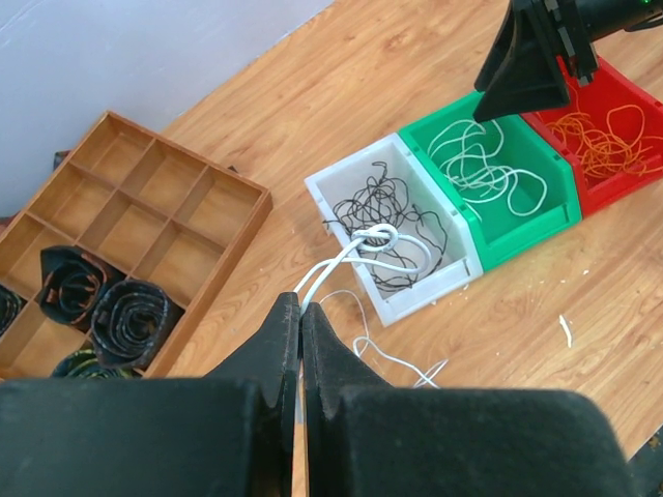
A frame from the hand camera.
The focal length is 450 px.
Is the point at x=224, y=126 nearer to the camera than the point at x=631, y=378, or the other way round?
The point at x=631, y=378.
Distance, the point at x=509, y=438 to the point at x=631, y=378? No need to be exact.
Roughly 51 centimetres.
I want to know how far the point at x=6, y=135 is from the camera. No need to be exact.
Roughly 54 centimetres.
what is distance of the point at x=632, y=194 to the camera
No need to be exact.
Roughly 53 centimetres.
Say which is nearer to the lens: the point at x=621, y=225 or the point at x=509, y=438.
The point at x=509, y=438.
